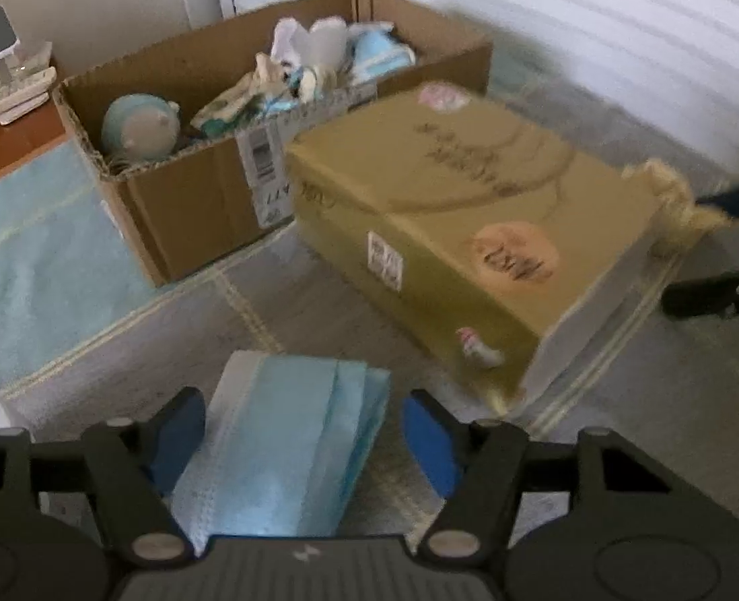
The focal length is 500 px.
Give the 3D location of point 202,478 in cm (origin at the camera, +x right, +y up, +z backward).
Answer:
(-4.8, -5.3, -13.5)

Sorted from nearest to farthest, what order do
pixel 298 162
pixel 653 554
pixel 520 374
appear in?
pixel 653 554
pixel 520 374
pixel 298 162

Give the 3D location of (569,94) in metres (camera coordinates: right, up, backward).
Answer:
(0.153, 0.149, -0.329)

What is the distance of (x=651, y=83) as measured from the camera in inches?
12.27

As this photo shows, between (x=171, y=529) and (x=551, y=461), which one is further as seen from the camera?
(x=551, y=461)

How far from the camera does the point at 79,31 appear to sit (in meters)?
0.679

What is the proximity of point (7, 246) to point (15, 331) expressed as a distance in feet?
0.255

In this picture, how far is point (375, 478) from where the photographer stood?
17.2 centimetres

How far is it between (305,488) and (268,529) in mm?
17

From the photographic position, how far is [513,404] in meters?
0.169

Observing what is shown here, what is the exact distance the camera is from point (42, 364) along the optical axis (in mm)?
200

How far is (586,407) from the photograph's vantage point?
184 mm

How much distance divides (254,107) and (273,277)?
102 millimetres

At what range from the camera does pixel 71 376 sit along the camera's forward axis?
197mm

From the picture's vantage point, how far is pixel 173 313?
21.9 cm

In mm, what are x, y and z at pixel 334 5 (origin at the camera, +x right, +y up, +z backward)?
(-20, 212, -317)

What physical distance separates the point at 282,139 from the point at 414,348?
106 mm

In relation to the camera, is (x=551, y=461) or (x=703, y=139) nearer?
(x=551, y=461)

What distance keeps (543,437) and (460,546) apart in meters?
0.128

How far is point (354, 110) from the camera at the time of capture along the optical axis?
0.694 ft

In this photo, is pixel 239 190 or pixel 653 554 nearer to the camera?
pixel 653 554

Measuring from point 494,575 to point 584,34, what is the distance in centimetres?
39.8

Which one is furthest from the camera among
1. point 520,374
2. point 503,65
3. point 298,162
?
point 503,65
